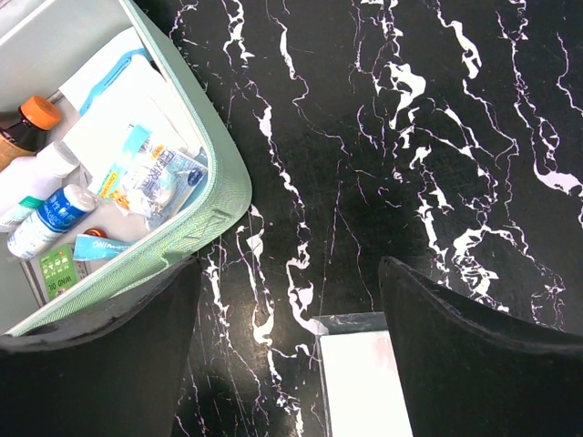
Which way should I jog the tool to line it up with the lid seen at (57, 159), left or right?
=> Pretty sure it's left.
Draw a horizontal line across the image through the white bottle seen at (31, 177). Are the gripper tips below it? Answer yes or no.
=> Yes.
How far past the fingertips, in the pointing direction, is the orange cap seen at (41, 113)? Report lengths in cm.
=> The orange cap seen at (41, 113): 20.9 centimetres.
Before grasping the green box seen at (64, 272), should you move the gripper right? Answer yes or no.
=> No
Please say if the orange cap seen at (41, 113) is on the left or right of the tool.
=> Left!
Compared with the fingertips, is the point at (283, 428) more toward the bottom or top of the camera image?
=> The point at (283, 428) is nearer the bottom of the camera image than the fingertips.
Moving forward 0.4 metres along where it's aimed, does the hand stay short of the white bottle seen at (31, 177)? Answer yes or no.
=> No
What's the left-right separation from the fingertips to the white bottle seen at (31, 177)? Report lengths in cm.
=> Looks like 23.5 centimetres to the left.
